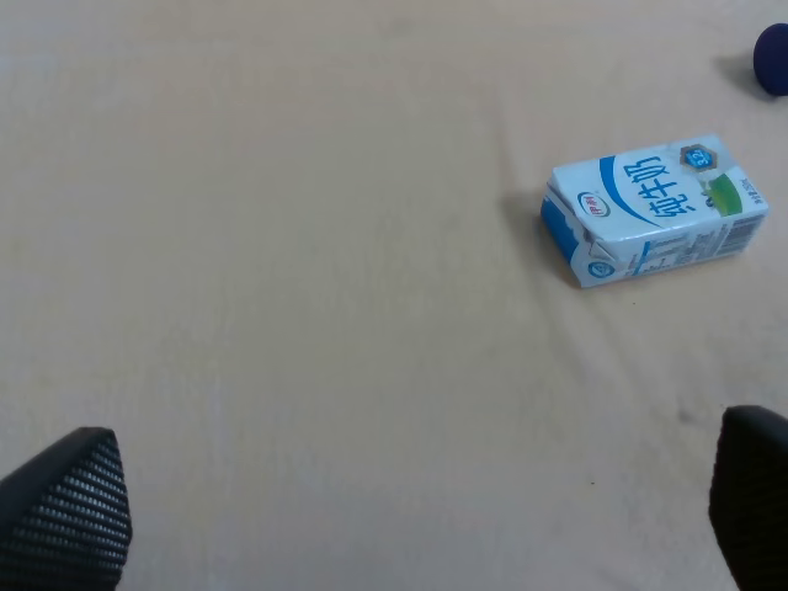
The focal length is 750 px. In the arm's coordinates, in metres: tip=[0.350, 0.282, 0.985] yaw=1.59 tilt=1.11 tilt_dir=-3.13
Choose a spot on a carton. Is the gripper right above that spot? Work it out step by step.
Carton: at (653, 211)
Spot straight below the gripper: below the picture
Error right in the picture ≈ 0.144 m
Error up in the picture ≈ 0.248 m
Picture right, in the arm's axes = (cos(yaw), sin(yaw)) = (cos(1.59), sin(1.59)) = (-0.019, 1.000)
Picture up, in the arm's axes = (-sin(yaw), cos(yaw)) = (-1.000, -0.019)
Move = error right · picture right + error up · picture up = 0.144 · (-0.019, 1.000) + 0.248 · (-1.000, -0.019) = (-0.251, 0.139) m
New position = tip + move = (0.350, 0.282) + (-0.251, 0.139) = (0.099, 0.421) m
Distance to move = √((-0.251)² + 0.139²) = 0.287 m
Lined up (within 0.02 m)? 0.287 ≥ 0.02, so no
